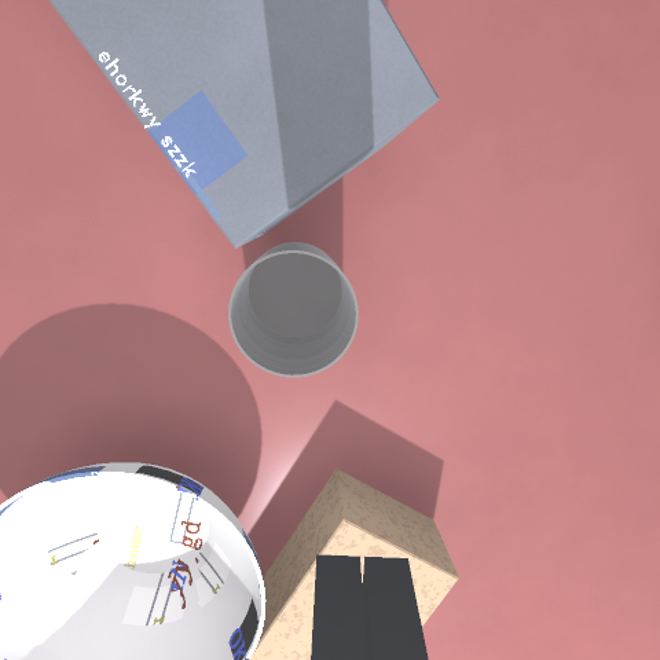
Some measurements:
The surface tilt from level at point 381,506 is 90°.
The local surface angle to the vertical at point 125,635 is 34°.
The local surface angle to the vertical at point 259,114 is 90°.
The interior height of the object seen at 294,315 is 6.0 cm.
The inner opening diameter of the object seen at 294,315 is 4.7 cm.
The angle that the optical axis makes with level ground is 76°.
